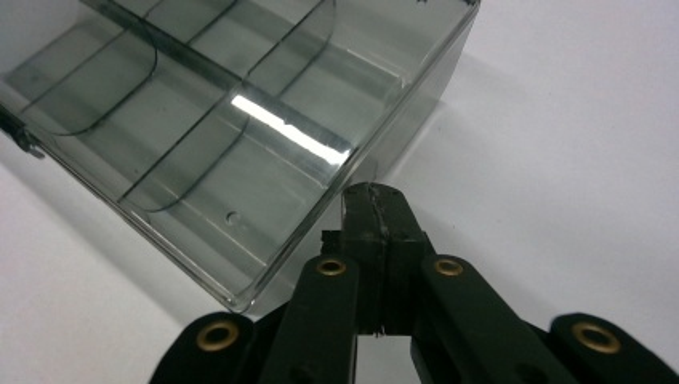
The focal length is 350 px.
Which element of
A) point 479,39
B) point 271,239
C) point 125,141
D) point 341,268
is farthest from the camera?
point 479,39

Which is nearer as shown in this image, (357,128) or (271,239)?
(271,239)

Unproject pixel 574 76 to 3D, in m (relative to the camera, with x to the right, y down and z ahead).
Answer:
(0.113, -0.056, 0.164)

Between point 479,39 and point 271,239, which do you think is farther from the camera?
point 479,39

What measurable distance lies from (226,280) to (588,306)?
0.424ft

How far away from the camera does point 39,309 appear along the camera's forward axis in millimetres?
127

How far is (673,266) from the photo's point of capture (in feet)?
0.416

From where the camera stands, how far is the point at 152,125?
0.157 m

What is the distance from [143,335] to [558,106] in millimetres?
195

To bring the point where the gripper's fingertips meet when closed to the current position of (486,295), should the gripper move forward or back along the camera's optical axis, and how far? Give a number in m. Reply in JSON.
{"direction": "back", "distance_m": 0.049}

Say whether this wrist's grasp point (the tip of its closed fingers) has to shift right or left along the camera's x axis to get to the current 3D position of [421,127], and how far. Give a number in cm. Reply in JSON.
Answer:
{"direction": "right", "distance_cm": 2.8}

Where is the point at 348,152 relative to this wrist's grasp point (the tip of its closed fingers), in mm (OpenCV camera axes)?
(-5, -25, 37)

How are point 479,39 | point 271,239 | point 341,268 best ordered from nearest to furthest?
point 341,268, point 271,239, point 479,39

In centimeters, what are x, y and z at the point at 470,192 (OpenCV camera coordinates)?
(5.4, 0.0, 14.1)

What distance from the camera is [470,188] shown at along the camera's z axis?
5.58 inches

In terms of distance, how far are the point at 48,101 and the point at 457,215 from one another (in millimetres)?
195

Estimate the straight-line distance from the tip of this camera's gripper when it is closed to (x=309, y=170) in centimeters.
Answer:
4.3

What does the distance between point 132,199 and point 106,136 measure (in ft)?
0.120

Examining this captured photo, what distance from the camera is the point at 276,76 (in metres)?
0.167

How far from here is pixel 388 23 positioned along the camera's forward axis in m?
0.181

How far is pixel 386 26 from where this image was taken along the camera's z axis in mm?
180

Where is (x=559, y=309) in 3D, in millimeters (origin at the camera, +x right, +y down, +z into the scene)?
(78, 41, 122)

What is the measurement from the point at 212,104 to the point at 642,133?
0.192 m

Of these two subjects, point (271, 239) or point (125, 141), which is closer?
point (271, 239)

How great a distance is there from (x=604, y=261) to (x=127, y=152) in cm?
19.8

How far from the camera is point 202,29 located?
18.1cm

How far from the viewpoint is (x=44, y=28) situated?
0.605 ft
